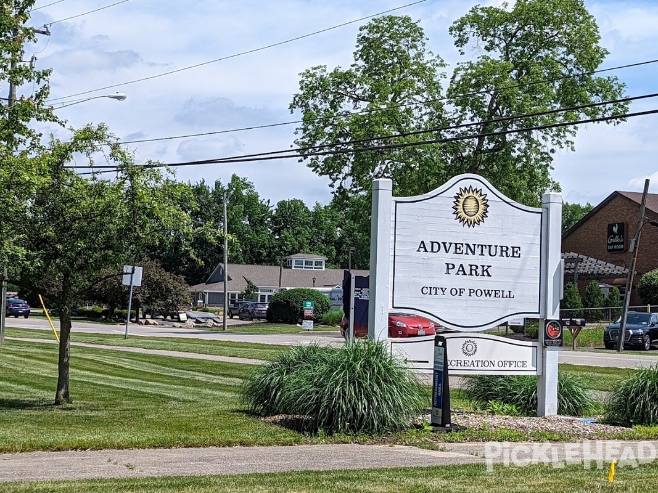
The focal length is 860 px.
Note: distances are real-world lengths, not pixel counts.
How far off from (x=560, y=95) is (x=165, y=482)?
4218 centimetres

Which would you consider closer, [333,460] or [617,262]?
[333,460]

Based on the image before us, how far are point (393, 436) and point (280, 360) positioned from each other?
8.94ft

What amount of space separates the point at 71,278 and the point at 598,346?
31366 mm

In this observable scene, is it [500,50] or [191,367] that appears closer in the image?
[191,367]

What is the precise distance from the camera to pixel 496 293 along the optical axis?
12896 millimetres

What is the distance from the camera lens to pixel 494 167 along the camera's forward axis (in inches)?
1763

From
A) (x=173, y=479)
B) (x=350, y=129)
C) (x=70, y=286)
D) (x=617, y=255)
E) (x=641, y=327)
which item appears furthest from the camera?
(x=617, y=255)

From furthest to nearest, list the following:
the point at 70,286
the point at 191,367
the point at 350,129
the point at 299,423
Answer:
the point at 350,129 > the point at 191,367 > the point at 70,286 > the point at 299,423

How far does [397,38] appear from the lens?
157 feet

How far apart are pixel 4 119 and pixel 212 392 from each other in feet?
21.8

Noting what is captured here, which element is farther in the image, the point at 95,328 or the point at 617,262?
the point at 617,262

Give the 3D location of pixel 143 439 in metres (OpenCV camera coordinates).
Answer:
(-2.21, 2.31, 10.31)

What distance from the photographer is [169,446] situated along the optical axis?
10038 mm

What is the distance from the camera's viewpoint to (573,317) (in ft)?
153

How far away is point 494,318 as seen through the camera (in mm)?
12833

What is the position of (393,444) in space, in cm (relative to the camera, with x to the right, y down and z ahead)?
(77, 238, 1037)

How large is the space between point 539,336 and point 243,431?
495cm

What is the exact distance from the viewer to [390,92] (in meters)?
43.9

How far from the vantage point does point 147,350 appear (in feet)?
96.7

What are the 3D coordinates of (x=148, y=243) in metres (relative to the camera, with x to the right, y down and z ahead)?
(-2.81, -0.04, 13.46)

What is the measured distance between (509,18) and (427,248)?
3667 centimetres

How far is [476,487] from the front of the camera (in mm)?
7666
